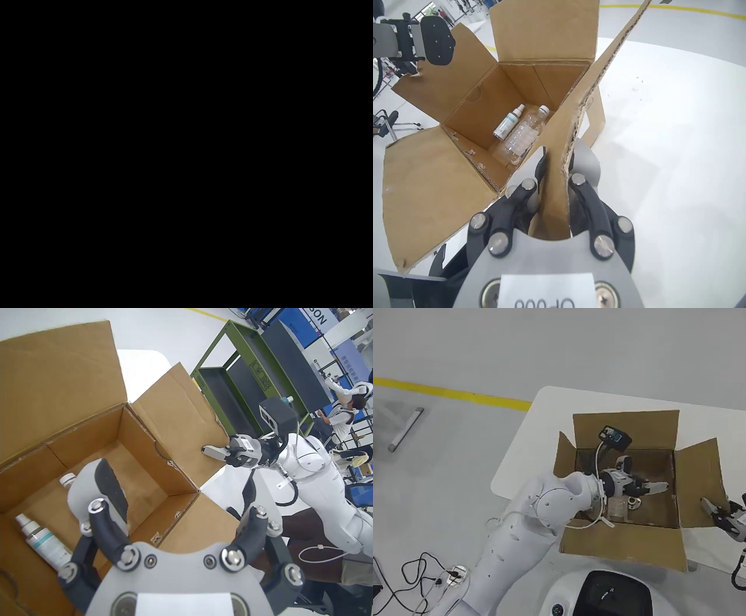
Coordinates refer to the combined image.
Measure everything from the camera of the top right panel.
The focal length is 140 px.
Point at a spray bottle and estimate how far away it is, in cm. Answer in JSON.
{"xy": [508, 122], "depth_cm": 42.2}
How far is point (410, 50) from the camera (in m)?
0.16
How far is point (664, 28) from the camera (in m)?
1.29
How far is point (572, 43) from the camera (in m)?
0.22
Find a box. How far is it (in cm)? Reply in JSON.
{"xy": [469, 96], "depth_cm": 35.6}
